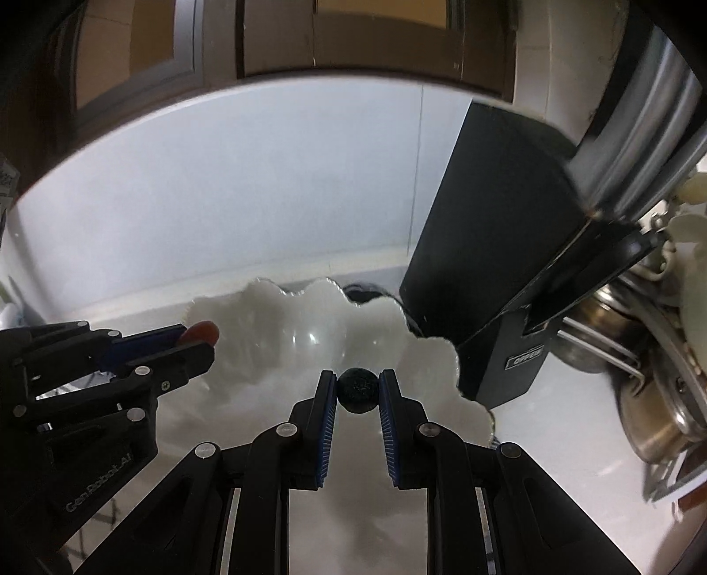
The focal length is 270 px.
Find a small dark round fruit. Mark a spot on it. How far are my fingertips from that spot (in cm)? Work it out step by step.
Where the fingertips would meet: at (359, 379), depth ≈ 12.9 cm
Small dark round fruit: at (357, 386), depth ≈ 11.9 cm
Forward = object depth − fingertip depth = 11.9 − 12.9 = -1.0 cm
Right of the fingertips ≈ -0.1 cm
Down from the fingertips ≈ 0.0 cm
Straight-line distance = √(forward² + right² + down²) = √((-1.0)² + (-0.1)² + 0.0²) = 1.0 cm
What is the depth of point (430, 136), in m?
0.23
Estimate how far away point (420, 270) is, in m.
0.24
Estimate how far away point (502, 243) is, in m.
0.13
